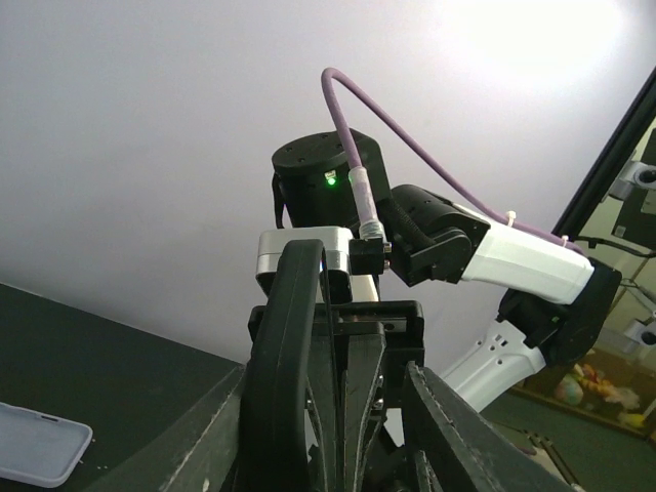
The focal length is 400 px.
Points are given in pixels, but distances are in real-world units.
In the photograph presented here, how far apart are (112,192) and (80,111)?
13.1cm

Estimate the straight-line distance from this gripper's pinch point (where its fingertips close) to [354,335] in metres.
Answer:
0.122

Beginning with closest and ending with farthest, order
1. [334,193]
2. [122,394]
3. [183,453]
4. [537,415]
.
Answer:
[183,453] < [334,193] < [122,394] < [537,415]

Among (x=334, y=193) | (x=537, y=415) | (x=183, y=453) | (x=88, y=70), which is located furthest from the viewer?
(x=537, y=415)

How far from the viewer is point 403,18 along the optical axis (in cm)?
58.9

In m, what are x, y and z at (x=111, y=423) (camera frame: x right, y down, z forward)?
(-0.279, 0.224, 0.510)

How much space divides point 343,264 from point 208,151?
0.537 metres

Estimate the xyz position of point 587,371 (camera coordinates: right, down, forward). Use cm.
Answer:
(196.5, 93.1, 302.4)

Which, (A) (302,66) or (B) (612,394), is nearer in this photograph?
(A) (302,66)

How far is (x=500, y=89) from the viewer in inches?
24.76

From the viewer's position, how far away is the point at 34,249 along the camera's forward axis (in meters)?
0.685

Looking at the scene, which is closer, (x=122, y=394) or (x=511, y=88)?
(x=122, y=394)

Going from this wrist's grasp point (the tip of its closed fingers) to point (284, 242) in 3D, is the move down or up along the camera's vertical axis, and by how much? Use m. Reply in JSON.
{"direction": "up", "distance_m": 0.036}

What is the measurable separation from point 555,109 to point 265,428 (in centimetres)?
73.0

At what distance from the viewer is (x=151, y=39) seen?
59.1cm

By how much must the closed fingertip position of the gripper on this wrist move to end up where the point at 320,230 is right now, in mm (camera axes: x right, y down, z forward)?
(-5, -42, 91)

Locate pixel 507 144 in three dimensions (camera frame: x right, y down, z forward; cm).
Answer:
(29.5, -17.3, 66.0)

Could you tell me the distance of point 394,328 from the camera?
0.233 meters

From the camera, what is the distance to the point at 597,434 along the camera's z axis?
113.14 inches

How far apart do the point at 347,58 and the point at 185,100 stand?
0.850 ft

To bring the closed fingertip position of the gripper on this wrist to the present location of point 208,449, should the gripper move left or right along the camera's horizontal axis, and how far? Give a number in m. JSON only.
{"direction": "left", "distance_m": 0.019}

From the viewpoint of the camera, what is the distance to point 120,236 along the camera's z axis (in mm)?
685

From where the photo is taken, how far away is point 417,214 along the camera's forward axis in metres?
0.320

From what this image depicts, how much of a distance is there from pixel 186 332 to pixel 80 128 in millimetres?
385

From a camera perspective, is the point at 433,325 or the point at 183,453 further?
the point at 433,325

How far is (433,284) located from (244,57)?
49.7 centimetres

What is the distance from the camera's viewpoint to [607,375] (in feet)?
9.977
